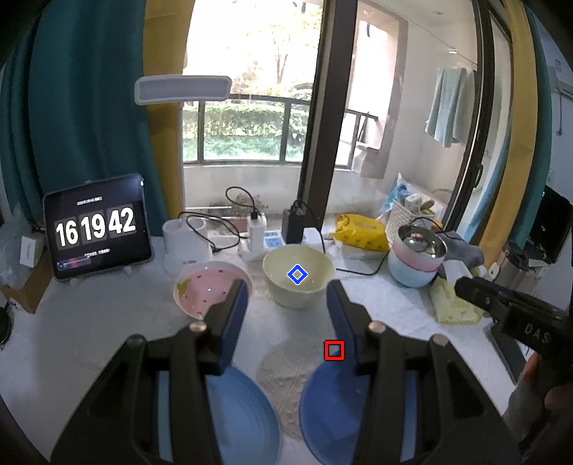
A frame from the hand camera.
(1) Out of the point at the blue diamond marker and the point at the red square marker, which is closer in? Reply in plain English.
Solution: The point at the red square marker is the nearer one.
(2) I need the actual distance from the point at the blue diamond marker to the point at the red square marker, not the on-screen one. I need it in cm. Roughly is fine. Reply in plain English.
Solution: It's about 16 centimeters.
